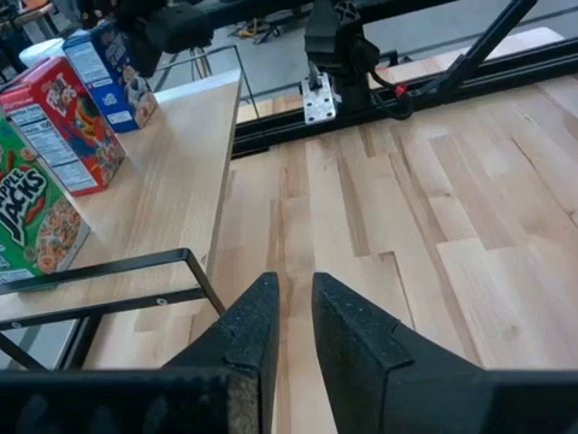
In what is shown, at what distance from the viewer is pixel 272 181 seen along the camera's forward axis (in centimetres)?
58.8

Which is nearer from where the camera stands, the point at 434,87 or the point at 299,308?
the point at 299,308

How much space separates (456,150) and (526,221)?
5.85 inches

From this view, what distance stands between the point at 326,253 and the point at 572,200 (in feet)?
0.866

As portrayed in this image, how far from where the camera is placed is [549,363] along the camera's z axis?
320mm

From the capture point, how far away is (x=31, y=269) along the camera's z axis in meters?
0.282

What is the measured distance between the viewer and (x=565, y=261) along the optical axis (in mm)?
382

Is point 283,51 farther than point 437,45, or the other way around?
point 283,51

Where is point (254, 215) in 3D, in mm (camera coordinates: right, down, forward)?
(-49, -2, 541)

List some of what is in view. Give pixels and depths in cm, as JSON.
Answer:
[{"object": "blue box", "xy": [112, 70], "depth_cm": 44.7}]

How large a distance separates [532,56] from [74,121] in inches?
25.98

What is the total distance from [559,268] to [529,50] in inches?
16.74

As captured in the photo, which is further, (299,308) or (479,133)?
(479,133)

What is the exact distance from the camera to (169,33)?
1.185 ft

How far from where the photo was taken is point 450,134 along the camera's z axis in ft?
1.856

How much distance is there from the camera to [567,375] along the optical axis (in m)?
0.037

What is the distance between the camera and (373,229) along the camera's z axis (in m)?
0.469

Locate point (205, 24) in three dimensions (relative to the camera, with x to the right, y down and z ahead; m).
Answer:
(-0.084, -0.192, 0.384)
